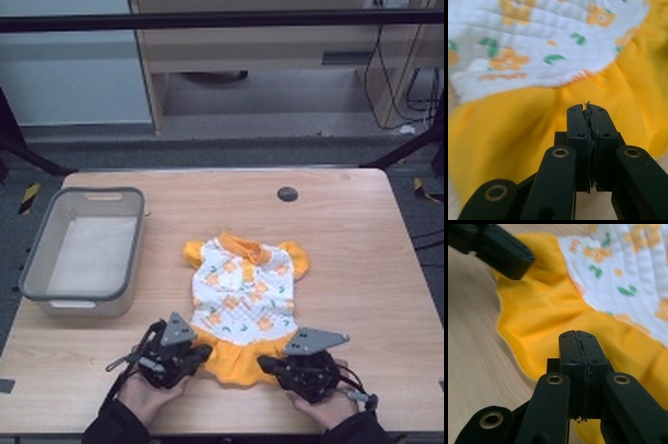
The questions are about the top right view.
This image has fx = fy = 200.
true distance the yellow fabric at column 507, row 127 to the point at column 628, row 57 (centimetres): 10
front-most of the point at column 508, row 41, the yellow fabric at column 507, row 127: yellow fabric at column 507, row 127
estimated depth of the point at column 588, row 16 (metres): 0.17
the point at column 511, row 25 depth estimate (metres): 0.15
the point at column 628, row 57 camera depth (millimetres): 144
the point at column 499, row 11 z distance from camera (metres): 0.14
